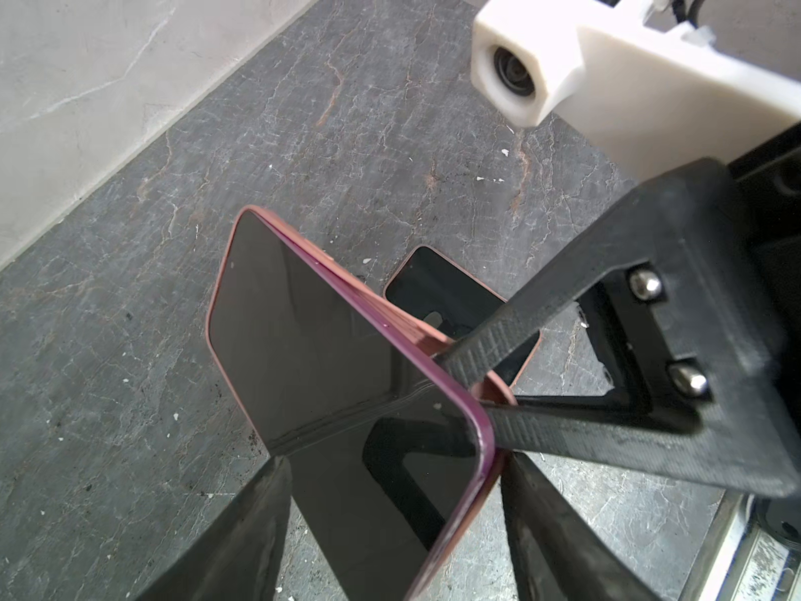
the move, not forward, that aims the claw at the pink phone case at <414, 336>? Report lengths in meters. Positive means right and up.
0.007, 0.029

Along the approach axis only, how far from the fingertips to the pink phone case at <414, 336>? Report lengths in meters.
0.023

